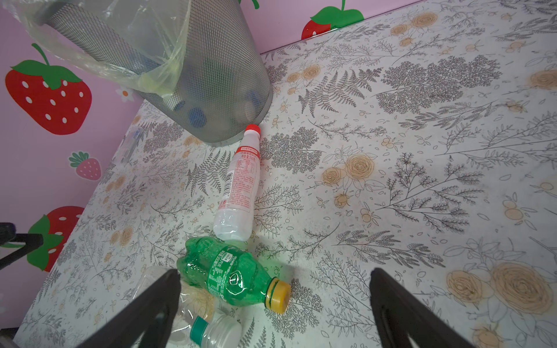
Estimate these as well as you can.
Suppose a depth-based mist overlay is applied to the picture. Which of the yellow cap located at (277, 299) or the red cap located at (252, 127) would be hidden less by the mist?
the yellow cap
Moving your eyes downward from the top of the picture, which do you hit first: the white plastic bottle located at (233, 224) or the red cap located at (252, 127)?
the red cap
